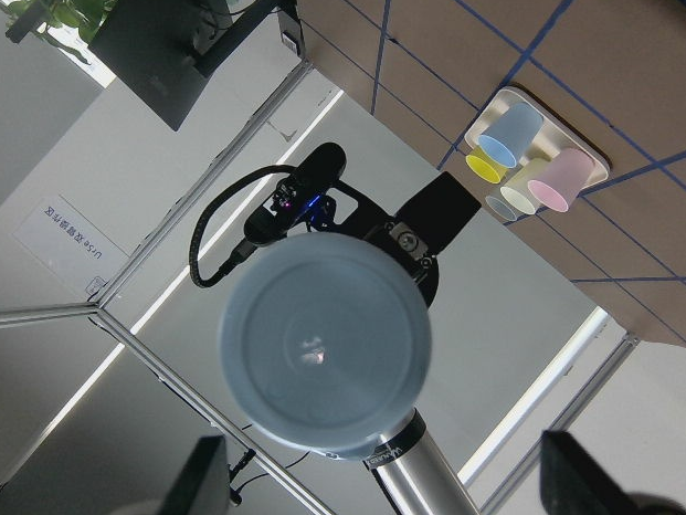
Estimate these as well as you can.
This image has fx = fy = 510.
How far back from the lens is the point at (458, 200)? I'd say 0.27m.
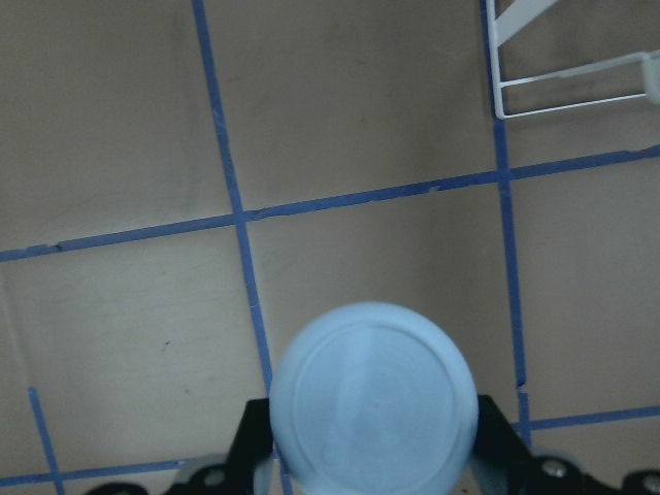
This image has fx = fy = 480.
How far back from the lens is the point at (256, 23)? I'd say 0.41m.
